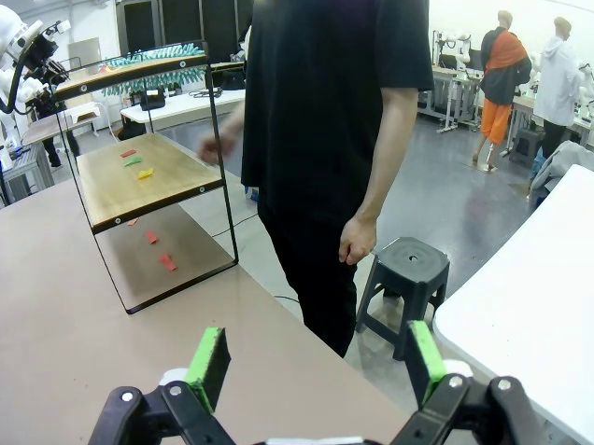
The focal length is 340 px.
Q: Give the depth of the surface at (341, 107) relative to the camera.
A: 60.8 cm.
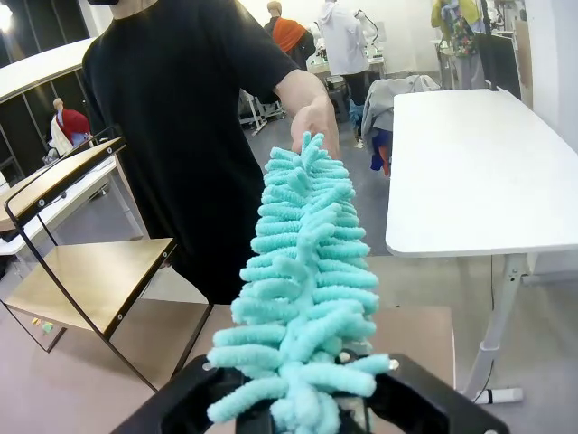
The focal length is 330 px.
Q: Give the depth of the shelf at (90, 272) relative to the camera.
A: 48.0 cm.
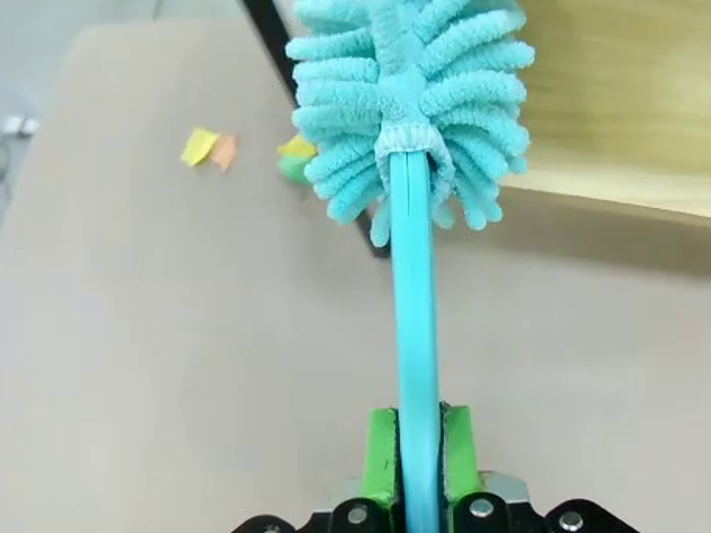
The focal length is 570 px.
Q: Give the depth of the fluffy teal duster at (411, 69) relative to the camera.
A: 13.1 cm.
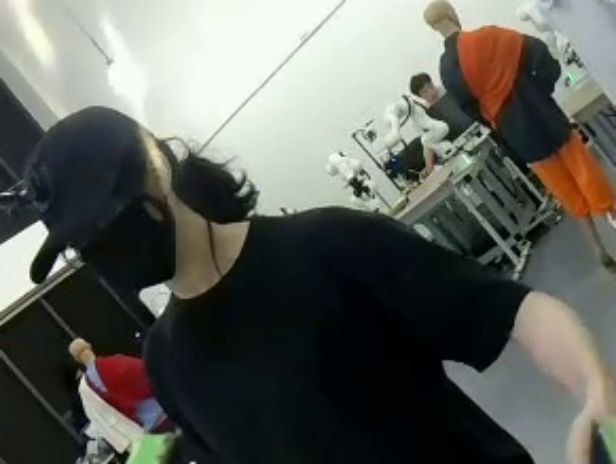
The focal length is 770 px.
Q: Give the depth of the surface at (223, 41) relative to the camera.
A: 591.7 cm.
